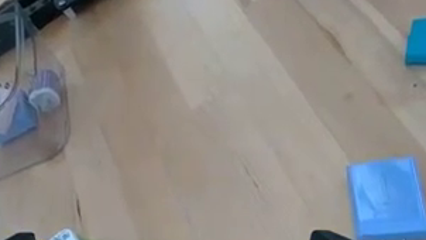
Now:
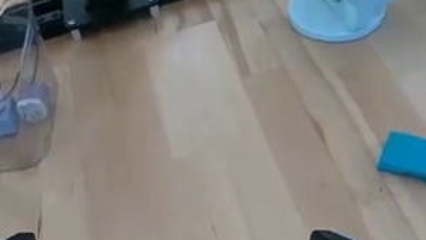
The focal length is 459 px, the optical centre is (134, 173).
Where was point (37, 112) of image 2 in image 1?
[49, 100]
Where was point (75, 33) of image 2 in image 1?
[68, 12]
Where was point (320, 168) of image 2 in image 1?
[344, 80]
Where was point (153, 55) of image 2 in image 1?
[149, 12]
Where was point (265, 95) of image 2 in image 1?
[271, 19]
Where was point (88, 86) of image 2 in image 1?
[93, 61]
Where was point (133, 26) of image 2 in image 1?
out of view
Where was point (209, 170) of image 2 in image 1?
[229, 111]
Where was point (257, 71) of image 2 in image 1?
out of view
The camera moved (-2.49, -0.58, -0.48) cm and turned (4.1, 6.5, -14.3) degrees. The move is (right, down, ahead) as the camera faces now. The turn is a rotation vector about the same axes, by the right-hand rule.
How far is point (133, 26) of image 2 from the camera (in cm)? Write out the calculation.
Same point in image 1: out of view, so can't triangulate
Depth by eye ≈ 59.7 cm
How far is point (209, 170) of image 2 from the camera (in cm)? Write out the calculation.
Same point in image 1: (229, 111)
Lens distortion: small
With the camera's turn undone = (229, 111) rotated by (-4.1, -6.5, 14.3) degrees = (184, 163)
Disparity in x = 184 - 209 = -25 px
Pixels from centre = 184 - 134 = 50 px
Depth = (focal length · move right - pixels from centre · move ahead) / disparity = (459 · (-2.49) - 50 · (-0.48)) / (-25) = (-1142.91 - (-24)) / (-25) = -1118.91 / (-25) = 44.8 cm
